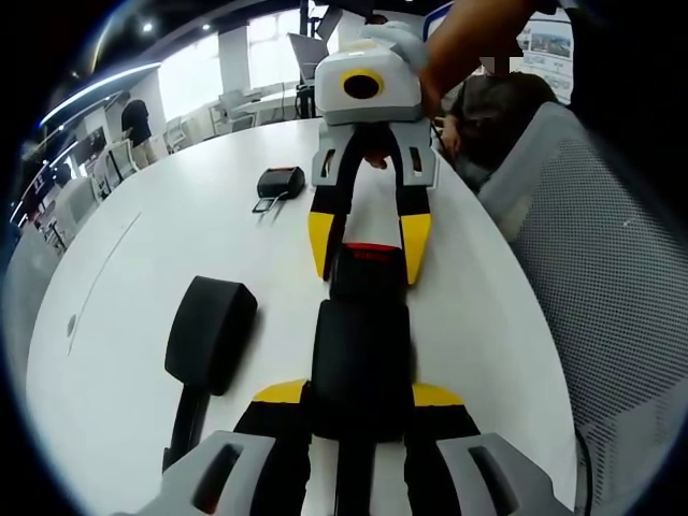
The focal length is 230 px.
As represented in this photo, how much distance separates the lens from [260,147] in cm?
38.5

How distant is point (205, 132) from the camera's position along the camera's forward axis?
2.873 metres

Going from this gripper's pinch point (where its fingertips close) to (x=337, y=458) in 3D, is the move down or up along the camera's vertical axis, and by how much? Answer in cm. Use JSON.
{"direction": "down", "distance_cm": 4.2}

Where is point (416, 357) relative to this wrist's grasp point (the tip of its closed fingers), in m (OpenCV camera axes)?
(0.036, -0.006, 0.015)

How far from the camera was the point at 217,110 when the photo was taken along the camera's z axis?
8.687 ft

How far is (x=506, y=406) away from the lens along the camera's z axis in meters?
0.103

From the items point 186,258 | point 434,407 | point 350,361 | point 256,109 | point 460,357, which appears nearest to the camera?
point 434,407

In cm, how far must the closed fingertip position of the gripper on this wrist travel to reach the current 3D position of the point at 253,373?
6.7

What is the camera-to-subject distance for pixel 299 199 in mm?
243

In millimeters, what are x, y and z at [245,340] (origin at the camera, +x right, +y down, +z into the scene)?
(-73, 46, 138)

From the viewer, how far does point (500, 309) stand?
0.491 feet

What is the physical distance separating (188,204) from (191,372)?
269 mm

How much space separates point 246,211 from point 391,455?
0.863ft

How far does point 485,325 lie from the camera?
0.467 ft

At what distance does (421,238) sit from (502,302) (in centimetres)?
8.8

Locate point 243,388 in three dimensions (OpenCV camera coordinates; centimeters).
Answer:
(-6.8, 7.2, 11.6)

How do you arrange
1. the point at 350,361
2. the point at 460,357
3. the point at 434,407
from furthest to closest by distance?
the point at 460,357, the point at 350,361, the point at 434,407

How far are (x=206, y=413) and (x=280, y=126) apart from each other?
0.651 meters

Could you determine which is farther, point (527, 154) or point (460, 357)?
point (527, 154)

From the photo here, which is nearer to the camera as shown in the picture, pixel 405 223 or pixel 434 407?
pixel 434 407

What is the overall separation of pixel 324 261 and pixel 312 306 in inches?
1.32

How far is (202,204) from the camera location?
25.4 cm

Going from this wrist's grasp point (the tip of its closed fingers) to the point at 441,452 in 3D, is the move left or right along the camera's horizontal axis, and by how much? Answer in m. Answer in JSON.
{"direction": "right", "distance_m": 0.023}

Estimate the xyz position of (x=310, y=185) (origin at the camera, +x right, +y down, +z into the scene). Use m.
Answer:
(-0.053, -0.109, 0.264)

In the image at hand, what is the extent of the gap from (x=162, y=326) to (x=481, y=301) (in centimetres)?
26.3

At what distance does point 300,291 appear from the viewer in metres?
0.164

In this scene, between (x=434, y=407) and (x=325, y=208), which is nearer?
(x=434, y=407)
